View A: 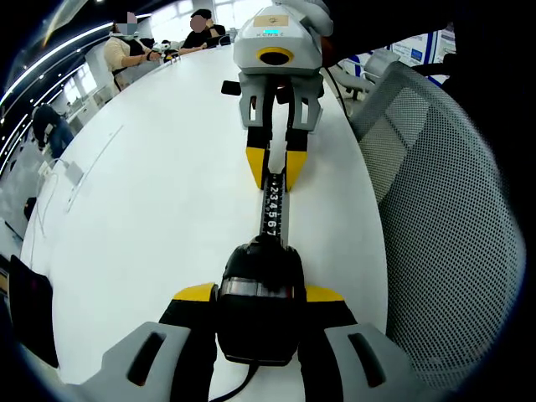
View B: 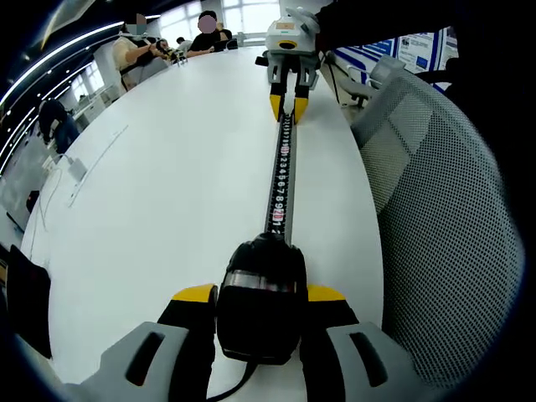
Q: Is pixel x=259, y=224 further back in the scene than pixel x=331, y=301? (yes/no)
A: Yes.
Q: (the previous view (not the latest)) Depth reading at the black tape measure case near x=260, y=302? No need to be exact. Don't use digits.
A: Eight centimetres.
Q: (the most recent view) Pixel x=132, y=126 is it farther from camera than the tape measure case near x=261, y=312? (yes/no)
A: Yes.
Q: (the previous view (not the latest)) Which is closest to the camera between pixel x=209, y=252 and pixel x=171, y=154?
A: Pixel x=209, y=252.
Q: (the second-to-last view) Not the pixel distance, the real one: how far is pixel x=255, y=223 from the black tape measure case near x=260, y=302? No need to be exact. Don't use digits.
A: Eleven centimetres.
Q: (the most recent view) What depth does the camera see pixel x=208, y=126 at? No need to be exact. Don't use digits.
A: Thirty-one centimetres.
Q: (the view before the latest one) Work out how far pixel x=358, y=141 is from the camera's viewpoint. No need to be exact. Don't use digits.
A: Twenty-seven centimetres.
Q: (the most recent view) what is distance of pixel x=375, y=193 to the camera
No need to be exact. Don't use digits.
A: Twenty-three centimetres.
